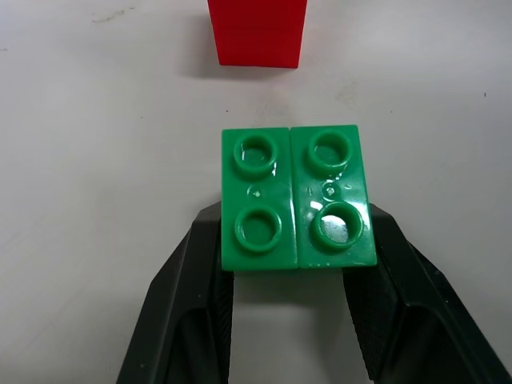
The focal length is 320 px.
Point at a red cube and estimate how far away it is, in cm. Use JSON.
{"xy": [258, 33], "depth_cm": 10.4}
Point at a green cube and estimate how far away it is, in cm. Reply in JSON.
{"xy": [296, 198], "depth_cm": 7.4}
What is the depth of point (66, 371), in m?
0.087
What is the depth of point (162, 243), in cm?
9.6
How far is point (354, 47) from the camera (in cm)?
12.3
